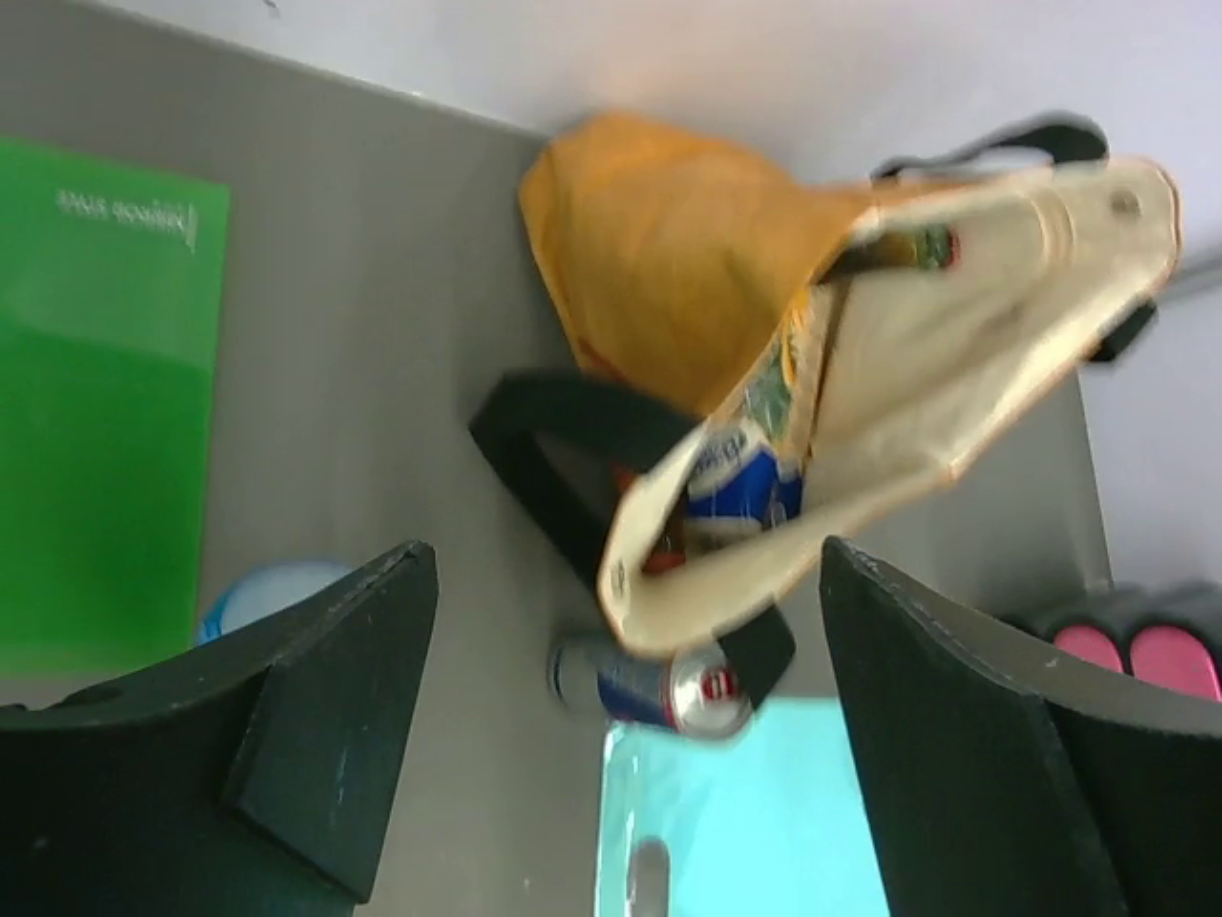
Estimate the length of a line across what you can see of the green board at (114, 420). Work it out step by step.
True size ≈ 25.0 cm
Endpoints: (114, 165), (114, 667)
Apparent size = 667 - 165 = 502 px
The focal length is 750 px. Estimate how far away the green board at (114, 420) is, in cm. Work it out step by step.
Distance from the camera = focal length × true size / apparent size = 750 × 25.0 / 502 = 37.4 cm
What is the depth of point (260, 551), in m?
0.382
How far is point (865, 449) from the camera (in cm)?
41.2
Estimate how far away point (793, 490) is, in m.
0.474
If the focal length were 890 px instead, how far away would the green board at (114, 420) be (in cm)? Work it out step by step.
Distance from the camera = focal length × true size / apparent size = 890 × 25.0 / 502 = 44.3 cm
